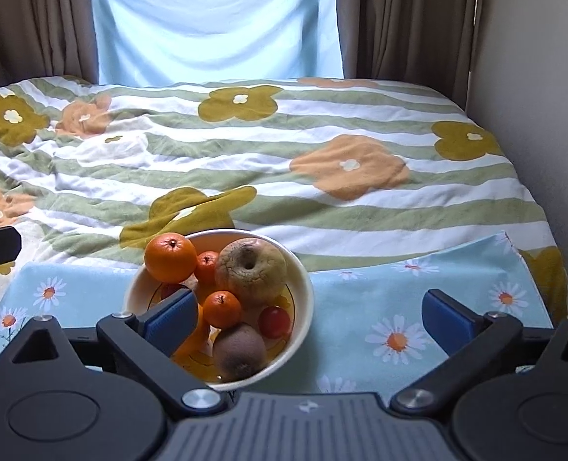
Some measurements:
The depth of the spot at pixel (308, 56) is 147.4 cm.
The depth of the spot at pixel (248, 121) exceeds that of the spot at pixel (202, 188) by 20.0 cm.
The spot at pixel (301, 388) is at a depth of 32.2 cm.
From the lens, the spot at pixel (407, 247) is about 67.2 cm away.
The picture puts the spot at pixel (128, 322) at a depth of 9.3 cm.
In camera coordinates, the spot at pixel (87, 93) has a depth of 125.6 cm.
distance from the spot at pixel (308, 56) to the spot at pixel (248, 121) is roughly 65.3 cm
